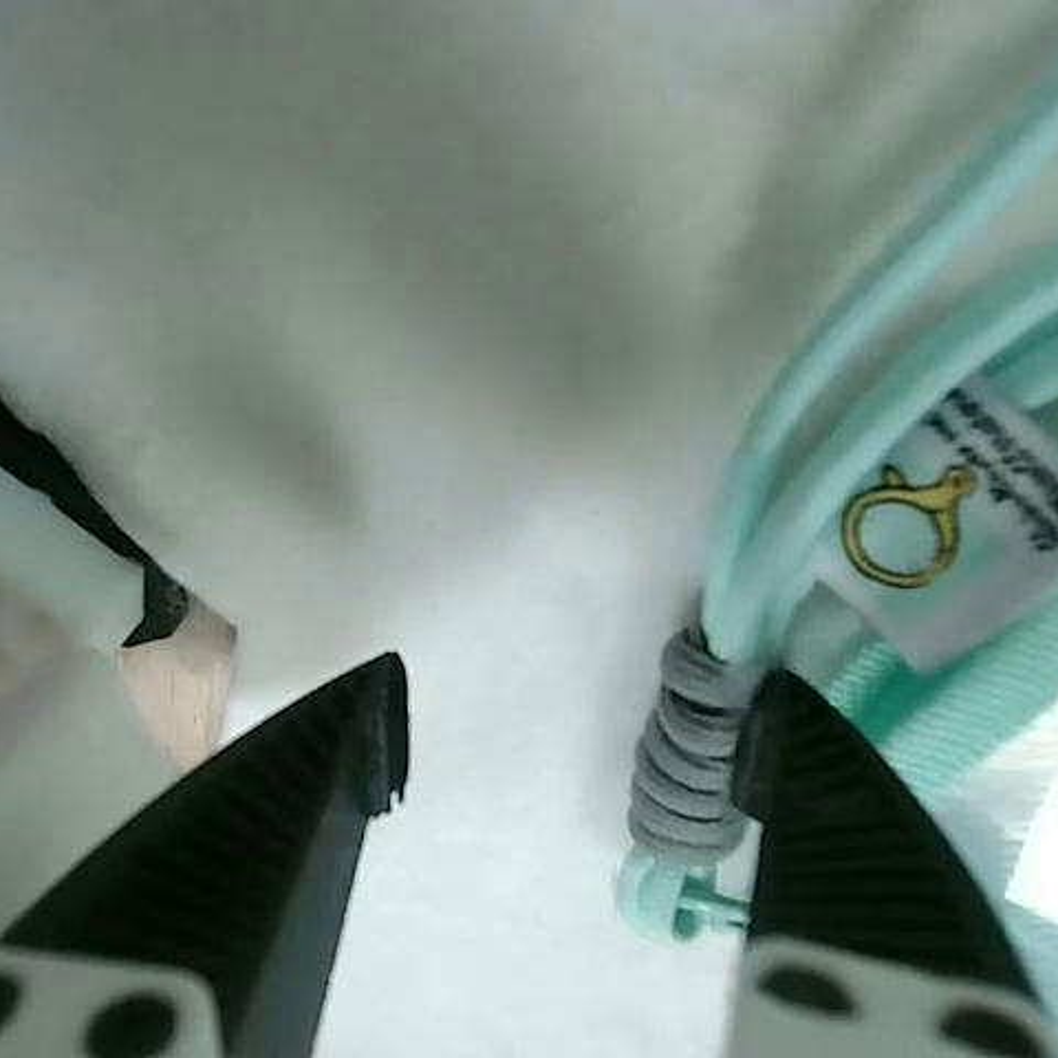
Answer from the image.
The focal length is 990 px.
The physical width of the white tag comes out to 0.03 metres.
